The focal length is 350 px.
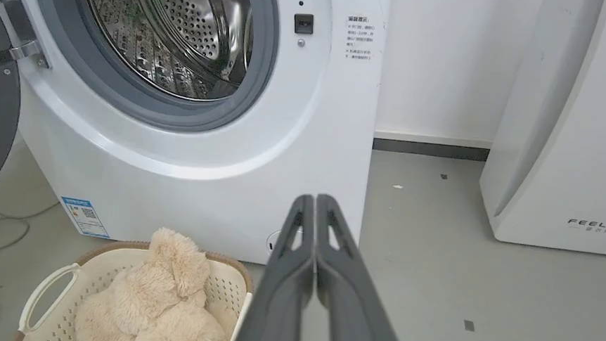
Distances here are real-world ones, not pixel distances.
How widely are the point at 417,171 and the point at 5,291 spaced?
1.009 meters

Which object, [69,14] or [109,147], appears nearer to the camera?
[69,14]

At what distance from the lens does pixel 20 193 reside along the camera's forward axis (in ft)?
3.075

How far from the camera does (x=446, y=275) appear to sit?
690 mm

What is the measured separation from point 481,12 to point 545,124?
0.329 m

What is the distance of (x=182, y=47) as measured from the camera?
77.1cm

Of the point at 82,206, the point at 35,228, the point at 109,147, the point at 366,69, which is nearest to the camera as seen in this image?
the point at 366,69

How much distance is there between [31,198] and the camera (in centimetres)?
92.0

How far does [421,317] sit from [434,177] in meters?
0.443

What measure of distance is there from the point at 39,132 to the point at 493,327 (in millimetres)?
868

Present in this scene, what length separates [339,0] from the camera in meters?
0.372

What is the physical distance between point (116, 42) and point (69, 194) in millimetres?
316

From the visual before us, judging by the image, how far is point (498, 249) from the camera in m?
0.736

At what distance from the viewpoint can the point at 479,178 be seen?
0.938 meters

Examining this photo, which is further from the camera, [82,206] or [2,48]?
[82,206]

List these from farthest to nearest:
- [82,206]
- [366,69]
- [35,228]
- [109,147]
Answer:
[35,228], [82,206], [109,147], [366,69]

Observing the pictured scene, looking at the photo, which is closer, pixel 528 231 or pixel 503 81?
pixel 528 231

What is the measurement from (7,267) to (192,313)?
1.735 feet

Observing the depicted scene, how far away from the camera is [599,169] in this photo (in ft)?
1.885

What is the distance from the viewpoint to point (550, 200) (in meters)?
0.639

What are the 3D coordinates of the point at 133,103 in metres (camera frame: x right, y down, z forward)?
(-0.263, -0.104, 0.542)

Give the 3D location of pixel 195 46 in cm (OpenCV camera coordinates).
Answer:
(-24.8, -28.6, 80.4)

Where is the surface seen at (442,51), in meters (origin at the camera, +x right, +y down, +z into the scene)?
(0.340, -0.290, 0.843)
